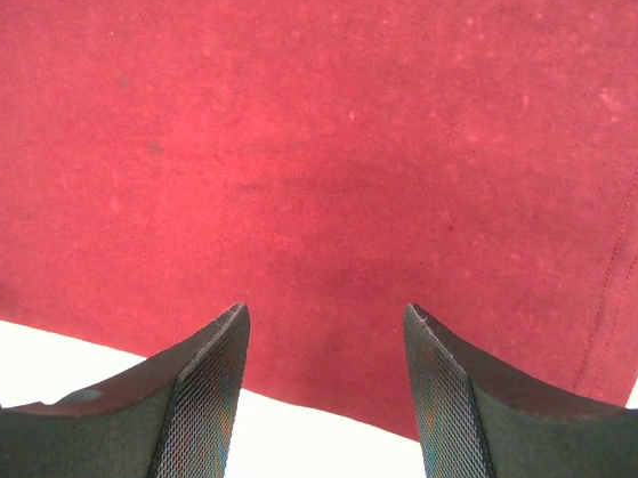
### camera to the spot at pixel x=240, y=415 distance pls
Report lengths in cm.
24.0cm

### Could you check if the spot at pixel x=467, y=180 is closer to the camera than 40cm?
yes

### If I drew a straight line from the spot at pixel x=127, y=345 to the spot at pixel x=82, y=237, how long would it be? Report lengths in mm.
64mm

